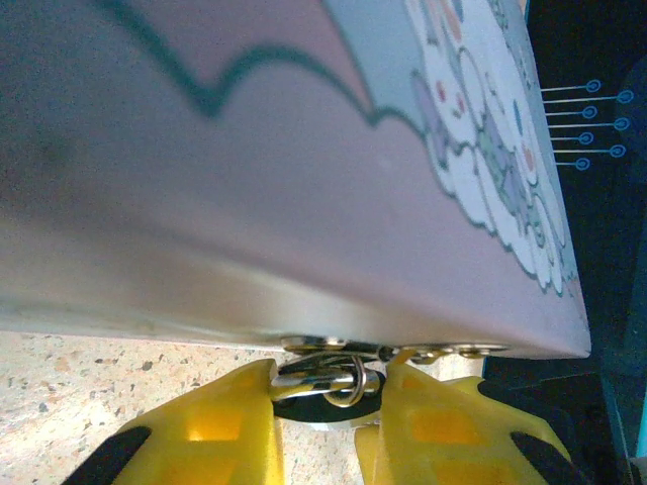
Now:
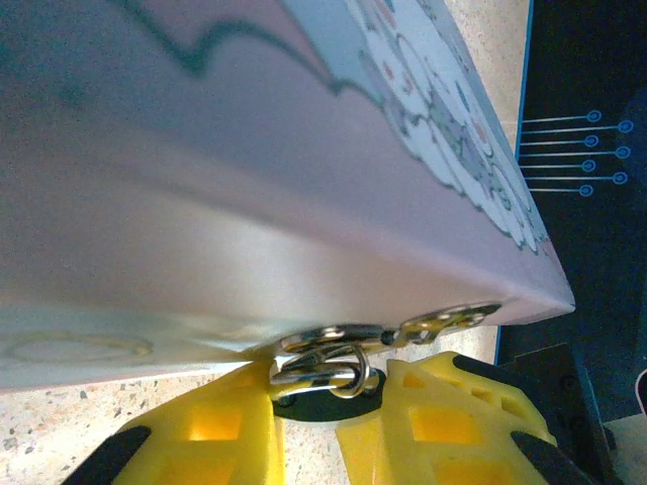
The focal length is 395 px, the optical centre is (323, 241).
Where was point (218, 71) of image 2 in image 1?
moved
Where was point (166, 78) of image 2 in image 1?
moved
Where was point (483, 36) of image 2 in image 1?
out of view
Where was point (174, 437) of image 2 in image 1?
on the gripper
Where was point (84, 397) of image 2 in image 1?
[41, 409]
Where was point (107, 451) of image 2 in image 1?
on the gripper
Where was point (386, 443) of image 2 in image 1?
on the gripper
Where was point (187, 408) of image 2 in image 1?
on the gripper
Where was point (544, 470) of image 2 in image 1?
on the gripper
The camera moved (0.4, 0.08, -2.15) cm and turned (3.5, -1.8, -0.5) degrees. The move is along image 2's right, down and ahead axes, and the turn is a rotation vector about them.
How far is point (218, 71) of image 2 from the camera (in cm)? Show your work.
In image 1: it moved, so can't triangulate
Depth by eye ~ 3.4 cm
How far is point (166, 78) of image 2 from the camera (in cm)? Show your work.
In image 1: it moved, so can't triangulate
Depth by eye ~ 3.1 cm
